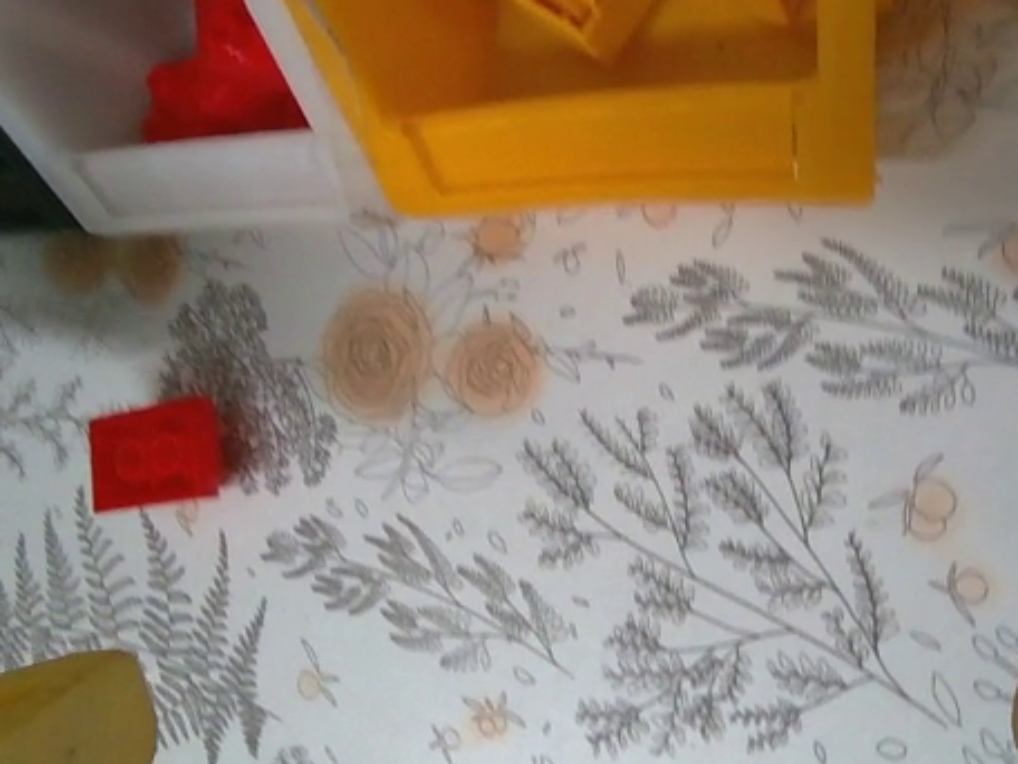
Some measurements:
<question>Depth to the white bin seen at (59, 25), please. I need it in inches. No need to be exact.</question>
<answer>Looks like 10 in.</answer>
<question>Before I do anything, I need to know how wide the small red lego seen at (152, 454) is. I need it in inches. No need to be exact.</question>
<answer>It's about 1 in across.</answer>
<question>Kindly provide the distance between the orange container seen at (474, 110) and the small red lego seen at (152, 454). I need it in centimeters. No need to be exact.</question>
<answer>They're about 16 cm apart.</answer>
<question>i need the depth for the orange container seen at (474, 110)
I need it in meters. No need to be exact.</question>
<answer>0.20 m from the camera.</answer>
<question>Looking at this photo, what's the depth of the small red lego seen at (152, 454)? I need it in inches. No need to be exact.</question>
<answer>11 in or so.</answer>
